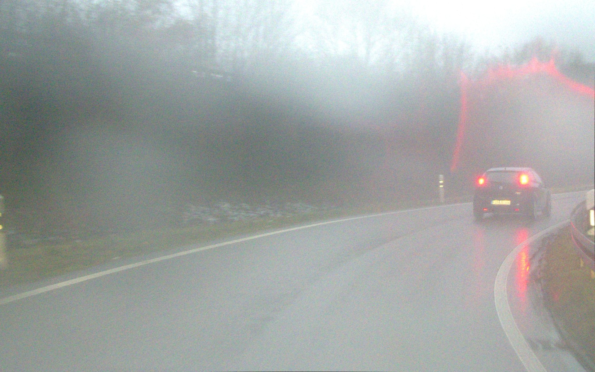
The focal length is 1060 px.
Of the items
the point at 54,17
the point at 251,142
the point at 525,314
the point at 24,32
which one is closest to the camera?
the point at 525,314

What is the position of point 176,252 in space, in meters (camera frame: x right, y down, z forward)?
(-1.92, 1.13, 17.14)

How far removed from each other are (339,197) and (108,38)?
1462cm

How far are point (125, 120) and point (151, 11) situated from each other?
4101mm

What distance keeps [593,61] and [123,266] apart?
6.69 metres

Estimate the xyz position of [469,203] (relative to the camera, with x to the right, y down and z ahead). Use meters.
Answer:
(4.60, 0.56, 28.14)

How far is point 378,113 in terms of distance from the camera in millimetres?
51568

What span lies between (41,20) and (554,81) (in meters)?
19.2

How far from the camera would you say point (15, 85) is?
25.3 m

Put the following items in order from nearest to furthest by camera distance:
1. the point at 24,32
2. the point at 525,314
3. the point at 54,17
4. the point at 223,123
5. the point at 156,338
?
the point at 156,338
the point at 525,314
the point at 24,32
the point at 54,17
the point at 223,123

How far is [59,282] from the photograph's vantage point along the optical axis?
12.5 m

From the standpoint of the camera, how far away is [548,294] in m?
12.5

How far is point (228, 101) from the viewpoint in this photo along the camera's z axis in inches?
1396

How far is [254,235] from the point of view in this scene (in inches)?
843

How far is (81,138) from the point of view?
28077 millimetres

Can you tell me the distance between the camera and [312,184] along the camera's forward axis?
4273 centimetres

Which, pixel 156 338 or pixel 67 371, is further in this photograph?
pixel 156 338

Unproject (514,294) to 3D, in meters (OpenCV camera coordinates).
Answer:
(2.71, 1.37, 13.11)

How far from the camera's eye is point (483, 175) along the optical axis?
28.1m

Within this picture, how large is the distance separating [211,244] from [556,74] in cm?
769

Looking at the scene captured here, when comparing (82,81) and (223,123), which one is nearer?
(82,81)

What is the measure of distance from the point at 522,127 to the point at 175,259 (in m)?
6.14

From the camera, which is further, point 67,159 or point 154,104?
point 154,104
